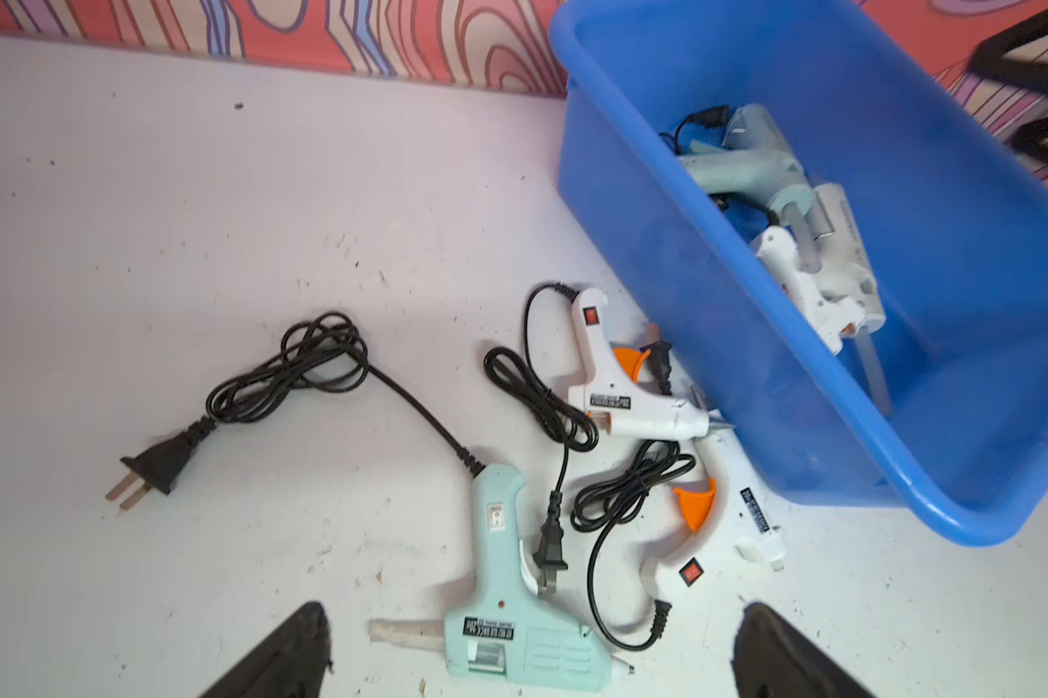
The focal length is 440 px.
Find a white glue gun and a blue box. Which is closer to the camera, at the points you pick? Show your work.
White glue gun: pixel (642, 414), depth ≈ 30.7 cm
Blue box: pixel (1010, 341), depth ≈ 37.8 cm
Compare the depths: 30.7 < 37.8
Closer: white glue gun
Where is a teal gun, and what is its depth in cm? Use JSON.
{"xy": [504, 635], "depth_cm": 24.3}
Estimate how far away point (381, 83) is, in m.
0.410
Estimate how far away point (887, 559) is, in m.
0.334
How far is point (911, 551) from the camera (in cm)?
34.0
